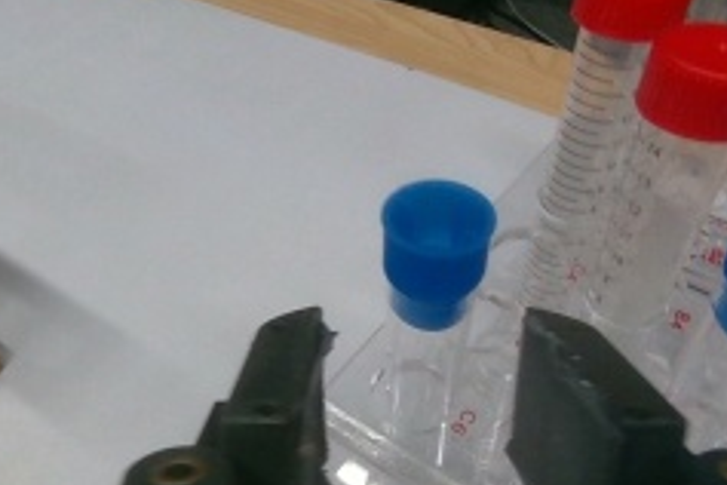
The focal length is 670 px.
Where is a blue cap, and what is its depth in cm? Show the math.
Pixel: (440, 216)
Edges: (438, 182), (438, 329)
Span in pixels = 329 − 182 = 147 px
True span ≈ 2.2 cm
Depth = focal length × true span / span in pixels = 670 × 2.2 / 147 = 10.0 cm
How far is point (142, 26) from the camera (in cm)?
38.4
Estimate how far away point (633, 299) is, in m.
0.14
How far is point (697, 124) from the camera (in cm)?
10.5
